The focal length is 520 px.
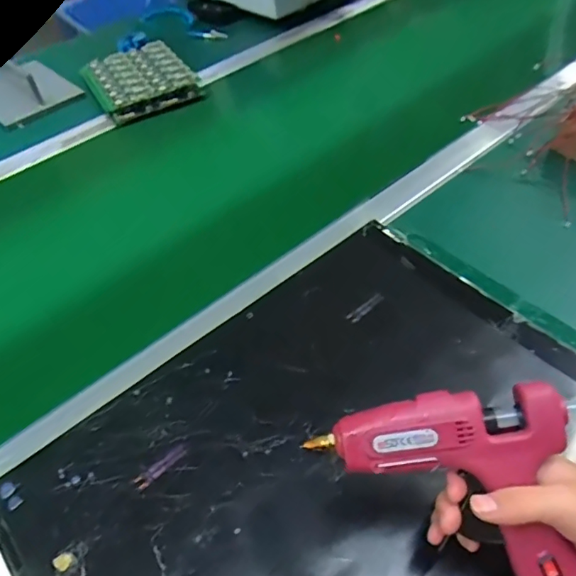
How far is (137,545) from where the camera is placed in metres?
0.41

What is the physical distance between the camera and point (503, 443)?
330mm

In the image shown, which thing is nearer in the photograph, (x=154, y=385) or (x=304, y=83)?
(x=154, y=385)

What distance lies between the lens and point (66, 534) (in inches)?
16.29

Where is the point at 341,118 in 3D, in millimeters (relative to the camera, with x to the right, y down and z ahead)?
(145, -460, 1410)

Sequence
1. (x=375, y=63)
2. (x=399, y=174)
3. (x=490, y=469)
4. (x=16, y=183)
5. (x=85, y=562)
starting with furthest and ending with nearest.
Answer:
(x=399, y=174), (x=375, y=63), (x=16, y=183), (x=85, y=562), (x=490, y=469)

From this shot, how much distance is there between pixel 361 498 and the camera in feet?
1.38

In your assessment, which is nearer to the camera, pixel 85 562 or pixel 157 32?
pixel 85 562

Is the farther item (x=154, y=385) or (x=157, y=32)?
(x=157, y=32)

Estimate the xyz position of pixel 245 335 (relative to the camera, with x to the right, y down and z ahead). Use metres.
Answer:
(-0.044, 0.048, 0.532)

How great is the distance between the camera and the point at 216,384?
1.638 feet

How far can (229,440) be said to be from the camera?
459 millimetres

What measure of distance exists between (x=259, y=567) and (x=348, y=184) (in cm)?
127.1

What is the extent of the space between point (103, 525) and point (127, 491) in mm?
30

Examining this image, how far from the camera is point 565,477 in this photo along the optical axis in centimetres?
33.0

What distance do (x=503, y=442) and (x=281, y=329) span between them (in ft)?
0.84

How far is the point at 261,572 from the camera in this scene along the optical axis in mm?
388

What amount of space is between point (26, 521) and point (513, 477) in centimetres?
37.3

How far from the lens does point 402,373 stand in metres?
0.49

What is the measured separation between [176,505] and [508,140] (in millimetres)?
634

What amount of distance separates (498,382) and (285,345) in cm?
20.2

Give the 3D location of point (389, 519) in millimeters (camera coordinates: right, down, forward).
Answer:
(80, 183, 411)

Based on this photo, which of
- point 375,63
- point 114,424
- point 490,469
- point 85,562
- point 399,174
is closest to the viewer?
point 490,469
